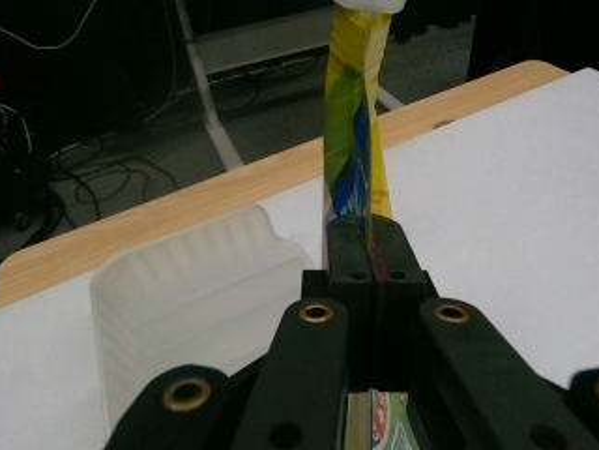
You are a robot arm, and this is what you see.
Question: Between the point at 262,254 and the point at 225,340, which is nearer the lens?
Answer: the point at 225,340

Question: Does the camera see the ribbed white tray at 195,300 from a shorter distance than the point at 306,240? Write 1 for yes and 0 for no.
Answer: 1

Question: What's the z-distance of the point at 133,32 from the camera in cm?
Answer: 146.7 cm

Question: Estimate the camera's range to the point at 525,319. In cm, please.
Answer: 30.7 cm

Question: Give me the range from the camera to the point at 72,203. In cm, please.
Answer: 145.2 cm

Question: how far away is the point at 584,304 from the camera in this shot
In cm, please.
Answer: 31.0 cm

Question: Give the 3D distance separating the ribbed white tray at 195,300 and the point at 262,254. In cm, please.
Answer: 6.4 cm

